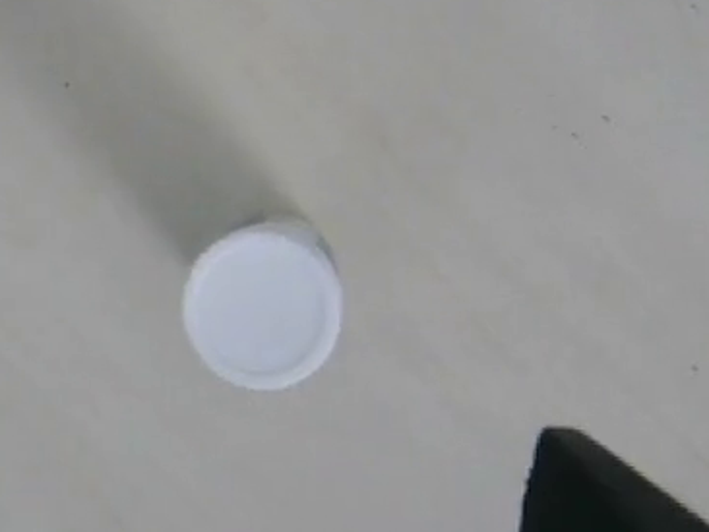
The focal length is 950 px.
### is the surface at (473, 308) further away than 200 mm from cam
yes

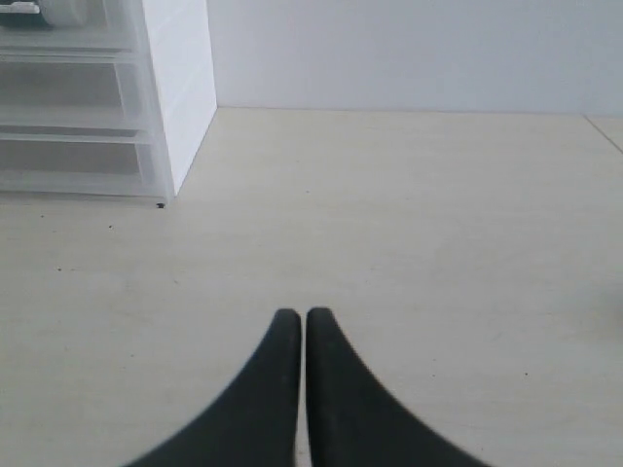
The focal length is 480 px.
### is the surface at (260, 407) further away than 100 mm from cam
no

